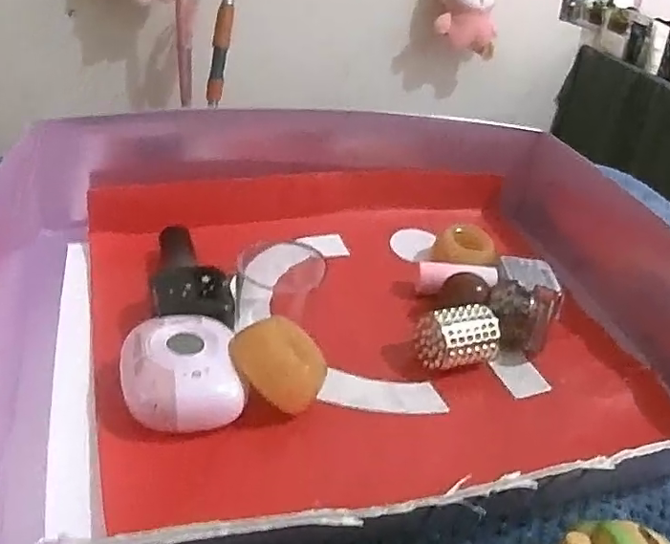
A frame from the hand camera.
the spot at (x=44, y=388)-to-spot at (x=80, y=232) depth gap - 100 mm
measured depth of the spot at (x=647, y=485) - 210 mm
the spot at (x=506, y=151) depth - 369 mm
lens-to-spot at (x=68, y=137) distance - 284 mm
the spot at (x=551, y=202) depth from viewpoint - 363 mm
